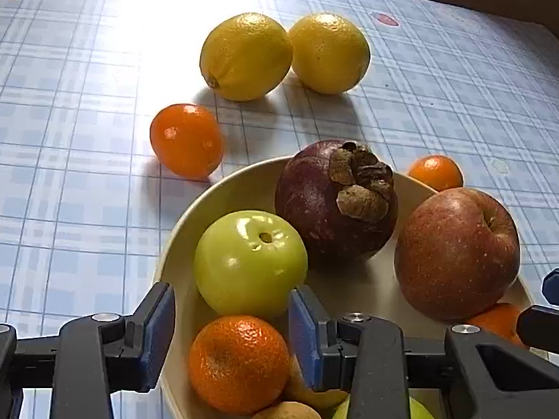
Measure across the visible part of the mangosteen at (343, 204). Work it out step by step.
Actual size ≈ 5.9 cm
Edges: (301, 150), (380, 250)
Size in pixels = sqrt((380 - 301)^2 + (250 - 150)^2) = 127 px
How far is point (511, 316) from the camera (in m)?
0.204
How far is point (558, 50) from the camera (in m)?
0.608
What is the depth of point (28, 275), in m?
0.212
